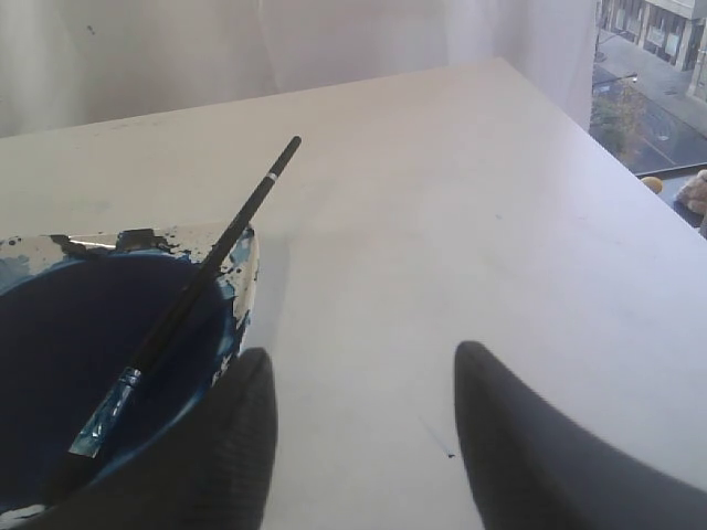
if the hand moves 20in straight ahead, does it still fall short of the brush located at (182,298) No
For the brush located at (182,298), what's the left/right correction for the gripper? Left by 4.6in
